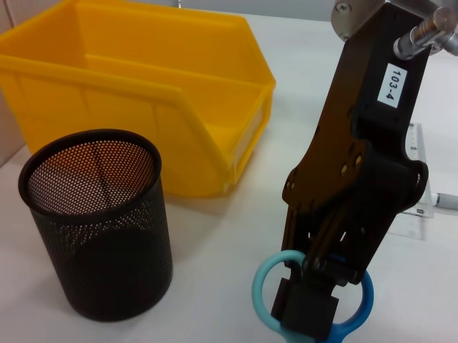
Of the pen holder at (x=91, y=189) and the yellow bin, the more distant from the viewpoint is the yellow bin.
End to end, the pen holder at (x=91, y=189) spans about thirteen centimetres.
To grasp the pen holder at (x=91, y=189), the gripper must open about seven centimetres.
